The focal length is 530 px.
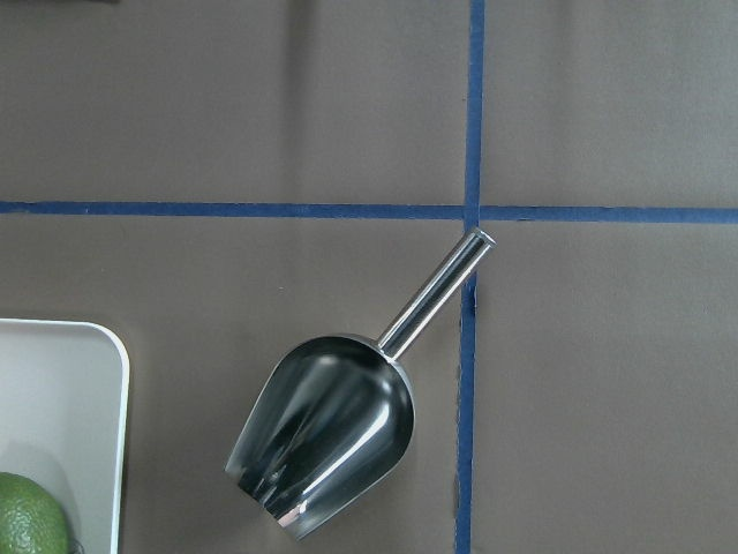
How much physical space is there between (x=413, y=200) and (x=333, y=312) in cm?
9.8

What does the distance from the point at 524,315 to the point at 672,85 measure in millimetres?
186

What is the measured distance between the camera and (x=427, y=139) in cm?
38.0

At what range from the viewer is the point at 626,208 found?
0.361 metres

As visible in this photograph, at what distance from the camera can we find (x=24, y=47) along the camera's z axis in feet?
1.389

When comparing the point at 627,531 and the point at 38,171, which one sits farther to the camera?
the point at 38,171

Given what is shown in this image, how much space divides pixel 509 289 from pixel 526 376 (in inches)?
2.38

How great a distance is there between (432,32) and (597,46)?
0.115 m

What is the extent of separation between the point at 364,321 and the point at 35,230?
267 millimetres

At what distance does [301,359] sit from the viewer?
339 mm

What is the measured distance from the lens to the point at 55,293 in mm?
407

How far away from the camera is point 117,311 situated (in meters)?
0.400

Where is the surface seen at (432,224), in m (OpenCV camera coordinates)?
(0.044, -0.036, 0.376)

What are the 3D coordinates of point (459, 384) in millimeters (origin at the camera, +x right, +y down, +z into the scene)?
(61, 75, 367)

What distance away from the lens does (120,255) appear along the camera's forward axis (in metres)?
0.403

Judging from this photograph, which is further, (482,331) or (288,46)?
(288,46)

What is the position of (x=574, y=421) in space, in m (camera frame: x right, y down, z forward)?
(0.137, 0.098, 0.357)

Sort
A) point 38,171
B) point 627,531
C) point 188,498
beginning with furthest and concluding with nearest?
point 38,171
point 188,498
point 627,531

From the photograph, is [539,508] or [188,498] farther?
[188,498]

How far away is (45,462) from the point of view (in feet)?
1.299

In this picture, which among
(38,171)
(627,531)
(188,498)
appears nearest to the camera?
(627,531)

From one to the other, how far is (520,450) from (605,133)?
0.224m

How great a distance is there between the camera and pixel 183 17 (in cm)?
40.8
